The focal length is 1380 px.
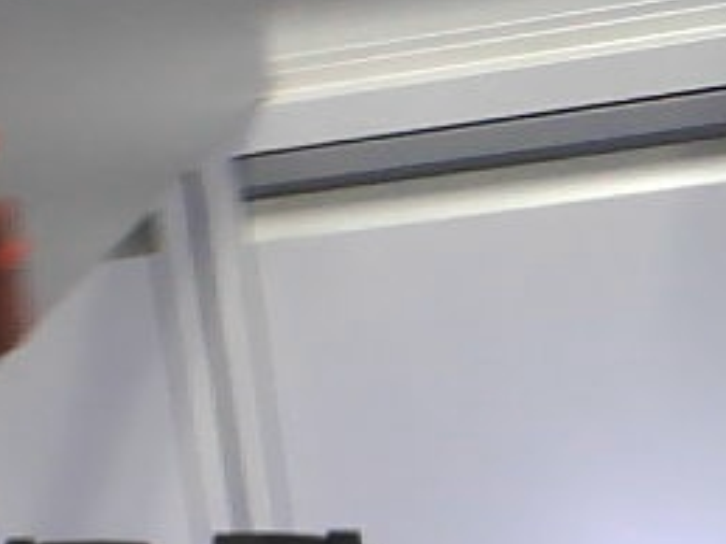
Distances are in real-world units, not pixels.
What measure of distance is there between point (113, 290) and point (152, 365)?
0.145ft

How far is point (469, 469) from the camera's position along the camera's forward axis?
0.708m

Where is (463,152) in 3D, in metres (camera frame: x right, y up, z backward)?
(0.051, 0.062, -0.728)

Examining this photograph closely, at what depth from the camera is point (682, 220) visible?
67.5 centimetres

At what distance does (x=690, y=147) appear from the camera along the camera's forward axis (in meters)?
0.733

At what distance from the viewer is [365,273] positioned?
678mm

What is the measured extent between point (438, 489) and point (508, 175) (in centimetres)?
16.5

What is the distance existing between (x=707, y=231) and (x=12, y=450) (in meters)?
0.360

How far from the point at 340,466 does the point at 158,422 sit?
0.096 meters

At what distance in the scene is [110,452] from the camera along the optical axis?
706mm

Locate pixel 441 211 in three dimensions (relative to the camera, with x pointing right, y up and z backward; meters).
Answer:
(0.038, 0.029, -0.685)

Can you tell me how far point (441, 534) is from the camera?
0.719m

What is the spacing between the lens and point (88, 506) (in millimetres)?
714

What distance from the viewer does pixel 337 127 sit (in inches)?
28.39

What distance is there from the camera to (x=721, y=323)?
0.684 metres

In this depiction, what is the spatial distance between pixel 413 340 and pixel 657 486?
14.3cm

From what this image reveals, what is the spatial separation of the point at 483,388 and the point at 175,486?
0.542ft

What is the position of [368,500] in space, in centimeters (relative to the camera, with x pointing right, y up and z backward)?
(0.3, -11.7, -71.3)
